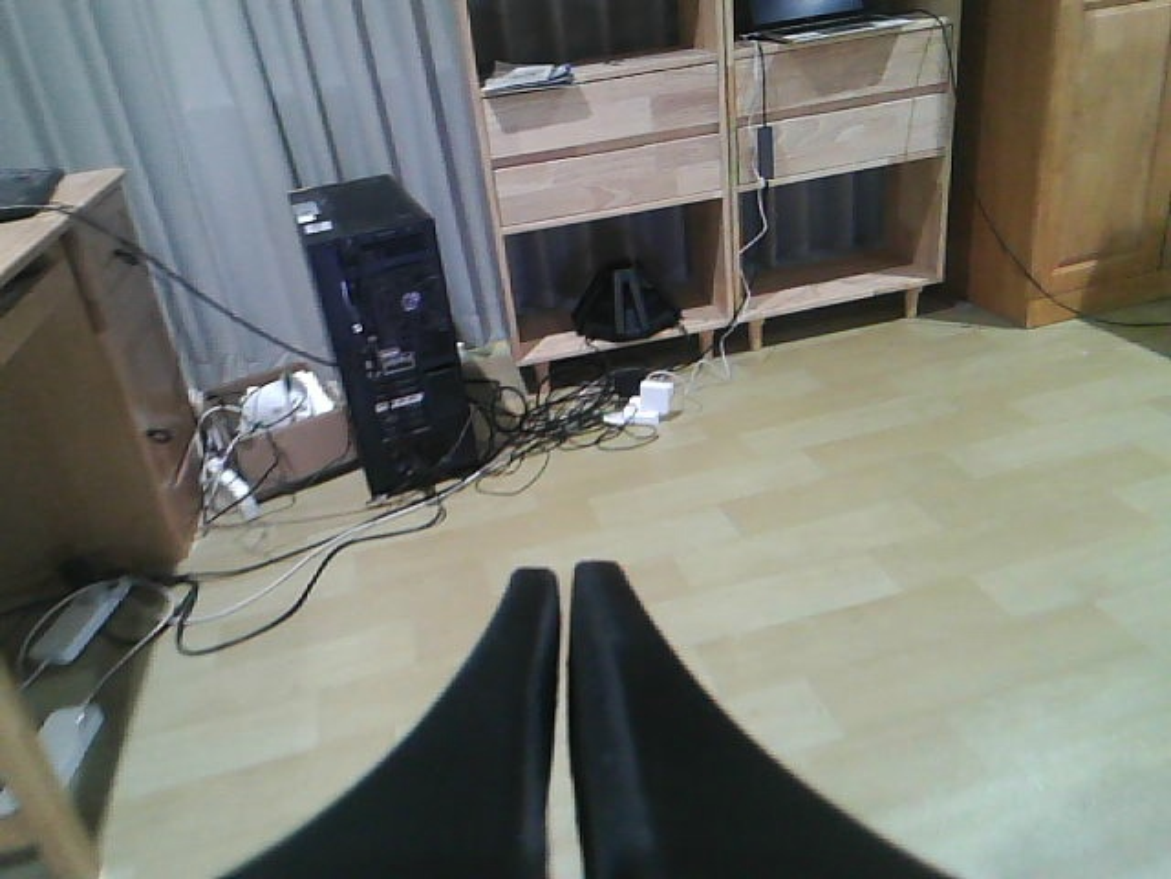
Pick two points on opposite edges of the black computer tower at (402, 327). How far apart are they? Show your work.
Actual size ≈ 23.8 cm
Edges: (334, 345), (449, 315)
Apparent size = sqrt((449 - 334)^2 + (345 - 315)^2) = 119 px
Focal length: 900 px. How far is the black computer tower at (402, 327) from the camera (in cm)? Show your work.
Depth = focal length * actual size / apparent size = 900 * 23.8 / 119 = 180.0 cm
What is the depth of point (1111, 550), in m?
1.53
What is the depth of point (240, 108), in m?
2.29
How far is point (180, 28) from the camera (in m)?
2.19
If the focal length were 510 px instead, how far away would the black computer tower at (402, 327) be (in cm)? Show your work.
Depth = focal length * actual size / apparent size = 510 * 23.8 / 119 = 102.0 cm
